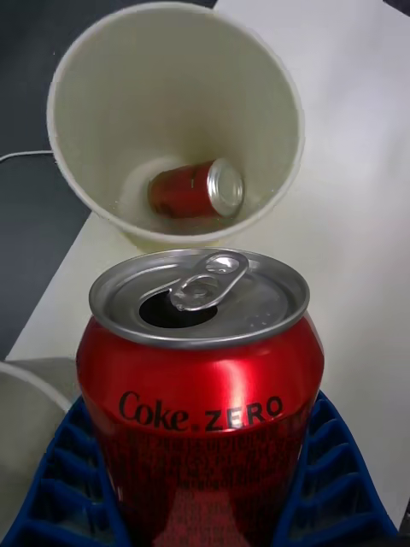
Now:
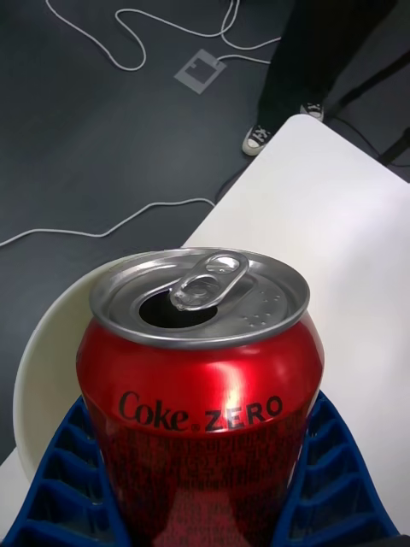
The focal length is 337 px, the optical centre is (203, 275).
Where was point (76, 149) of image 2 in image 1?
[28, 63]
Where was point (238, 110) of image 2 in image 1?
out of view
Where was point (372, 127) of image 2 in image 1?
out of view
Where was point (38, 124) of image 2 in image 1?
out of view
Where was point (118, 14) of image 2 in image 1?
out of view
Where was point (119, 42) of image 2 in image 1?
out of view
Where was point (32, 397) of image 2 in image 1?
[61, 140]
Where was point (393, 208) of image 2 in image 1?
[366, 27]
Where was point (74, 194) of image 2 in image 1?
[38, 112]
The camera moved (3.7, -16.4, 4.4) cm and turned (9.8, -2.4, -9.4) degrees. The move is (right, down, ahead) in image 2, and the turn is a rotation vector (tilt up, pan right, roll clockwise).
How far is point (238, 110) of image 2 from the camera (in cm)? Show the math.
Match in image 1: out of view, so can't triangulate
Estimated depth: about 161.6 cm
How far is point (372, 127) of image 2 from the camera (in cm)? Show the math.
Match in image 1: out of view, so can't triangulate
Estimated depth: about 172.8 cm
